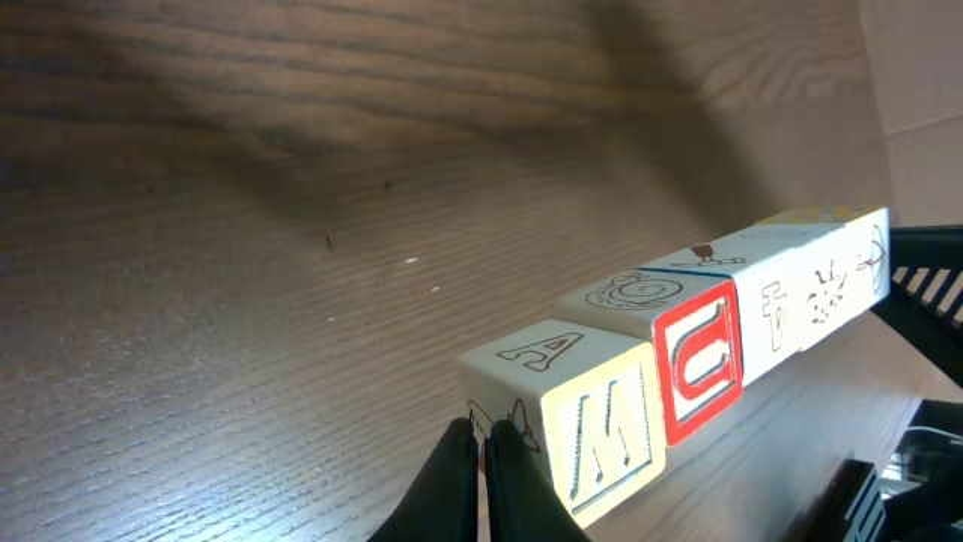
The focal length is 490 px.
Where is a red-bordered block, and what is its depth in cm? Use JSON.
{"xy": [697, 341], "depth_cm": 10.8}
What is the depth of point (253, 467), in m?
0.181
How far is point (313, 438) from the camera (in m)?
0.195
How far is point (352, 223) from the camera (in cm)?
21.3
